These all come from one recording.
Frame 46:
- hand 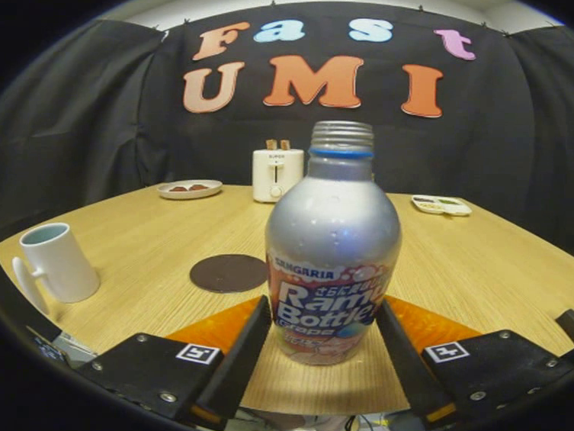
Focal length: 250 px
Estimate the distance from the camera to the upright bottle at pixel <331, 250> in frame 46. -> 98 mm
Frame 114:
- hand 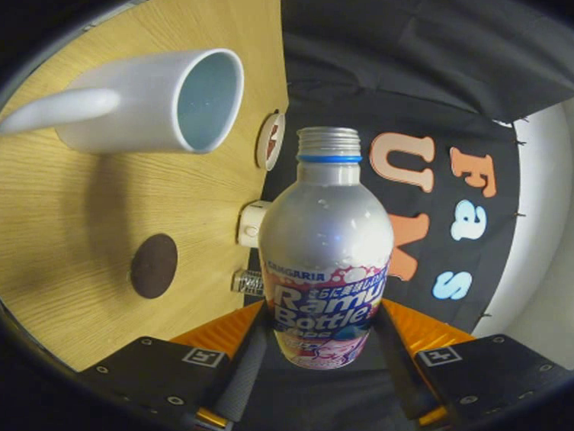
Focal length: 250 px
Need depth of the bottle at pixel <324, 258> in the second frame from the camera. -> 94 mm
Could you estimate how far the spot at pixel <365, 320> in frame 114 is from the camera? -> 114 mm
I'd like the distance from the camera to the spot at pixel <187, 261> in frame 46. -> 307 mm
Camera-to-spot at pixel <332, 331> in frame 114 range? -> 110 mm
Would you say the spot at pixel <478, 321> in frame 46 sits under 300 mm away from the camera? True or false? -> true
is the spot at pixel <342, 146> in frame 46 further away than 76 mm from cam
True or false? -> true
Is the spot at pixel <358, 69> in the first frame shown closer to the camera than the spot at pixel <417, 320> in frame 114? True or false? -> false
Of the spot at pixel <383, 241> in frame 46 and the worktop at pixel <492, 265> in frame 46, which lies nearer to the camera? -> the spot at pixel <383, 241> in frame 46
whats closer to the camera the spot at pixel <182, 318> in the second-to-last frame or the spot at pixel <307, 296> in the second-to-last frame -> the spot at pixel <307, 296> in the second-to-last frame
